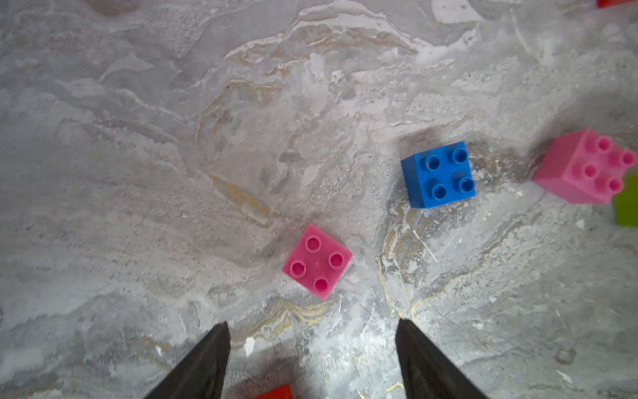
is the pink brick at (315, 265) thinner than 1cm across no
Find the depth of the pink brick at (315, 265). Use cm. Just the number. 13.2
